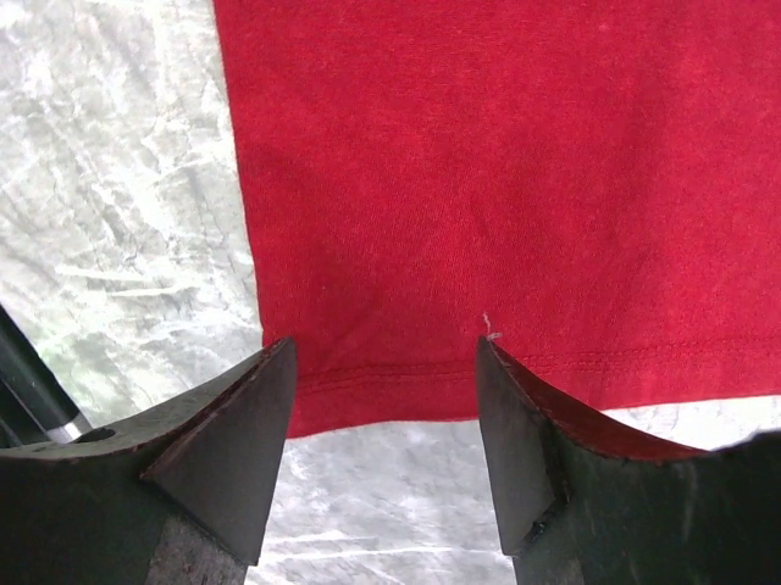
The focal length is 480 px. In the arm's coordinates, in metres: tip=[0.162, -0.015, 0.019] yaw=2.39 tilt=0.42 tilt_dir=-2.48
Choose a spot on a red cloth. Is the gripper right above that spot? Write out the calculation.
Red cloth: at (554, 171)
Where the gripper would land: (381, 327)
Error right in the image ≈ 0.051 m
Error up in the image ≈ 0.051 m
Image right, in the arm's axes = (cos(yaw), sin(yaw)) = (cos(2.39), sin(2.39)) = (-0.731, 0.683)
Image up, in the arm's axes = (-sin(yaw), cos(yaw)) = (-0.683, -0.731)
Move = error right × image right + error up × image up = 0.051 × (-0.731, 0.683) + 0.051 × (-0.683, -0.731) = (-0.072, -0.002) m
Goal = tip + move = (0.162, -0.015) + (-0.072, -0.002) = (0.090, -0.017) m
Length of the move = √((-0.072)² + (-0.002)²) = 0.072 m
Lined up (within 0.02 m)? 0.072 ≥ 0.02, so no
